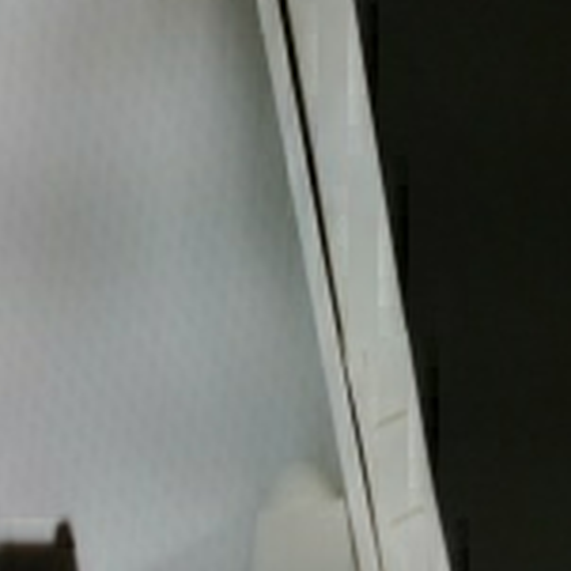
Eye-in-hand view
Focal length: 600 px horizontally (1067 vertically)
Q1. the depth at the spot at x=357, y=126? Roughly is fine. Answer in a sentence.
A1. It's 196 mm away.

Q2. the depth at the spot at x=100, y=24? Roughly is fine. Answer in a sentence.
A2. It's 217 mm away.

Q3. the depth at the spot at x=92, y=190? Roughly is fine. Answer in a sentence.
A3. It's 223 mm away.

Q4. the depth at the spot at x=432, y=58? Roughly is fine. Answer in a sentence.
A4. It's 220 mm away.

